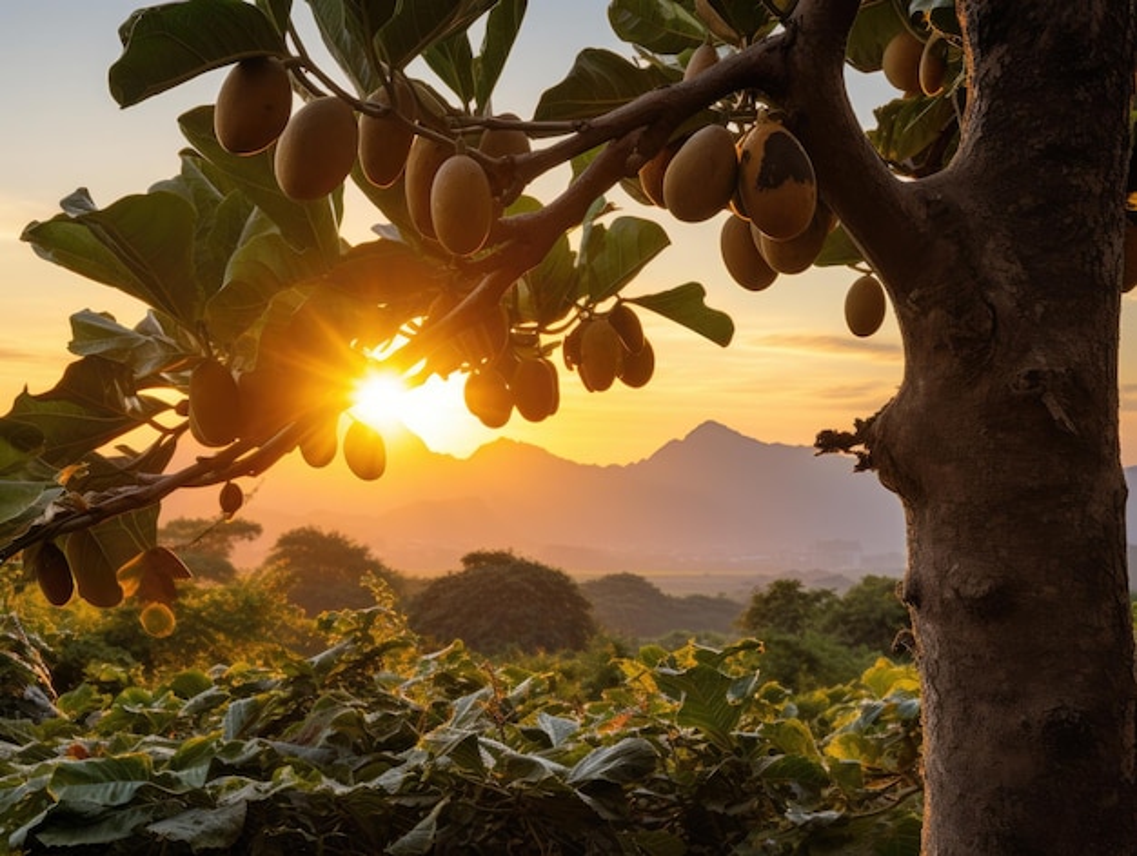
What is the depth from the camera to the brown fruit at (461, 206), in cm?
79.9
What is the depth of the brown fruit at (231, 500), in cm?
130.8
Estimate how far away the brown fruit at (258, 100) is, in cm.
80.7
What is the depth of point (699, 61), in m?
1.131
